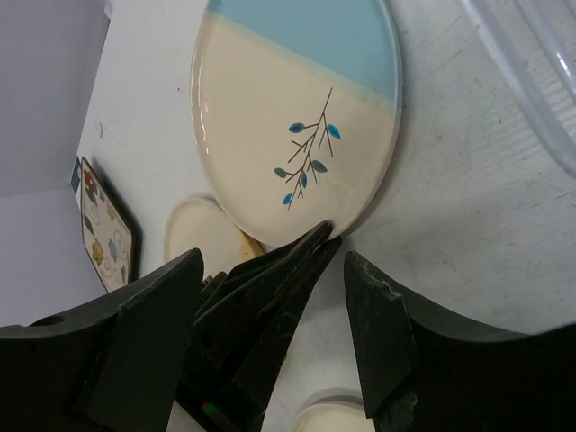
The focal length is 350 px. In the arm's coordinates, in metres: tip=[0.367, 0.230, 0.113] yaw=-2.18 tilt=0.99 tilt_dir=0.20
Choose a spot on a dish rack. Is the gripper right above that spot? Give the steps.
Dish rack: pixel (544, 121)
Where the gripper would land: (396, 221)
Offset right in the image ≈ 0.064 m
Offset up in the image ≈ 0.058 m
Image right, in the arm's axes = (cos(yaw), sin(yaw)) = (cos(-2.18), sin(-2.18)) = (-0.572, -0.820)
Image up, in the arm's axes = (-sin(yaw), cos(yaw)) = (0.820, -0.572)
Move = offset right × image right + offset up × image up = 0.064 × (-0.572, -0.820) + 0.058 × (0.820, -0.572) = (0.011, -0.086) m
Target = tip + move = (0.367, 0.230) + (0.011, -0.086) = (0.378, 0.144) m
Length of the move = √(0.011² + (-0.086)²) = 0.087 m
Lined up (within 0.02 m)? 0.087 ≥ 0.02, so no
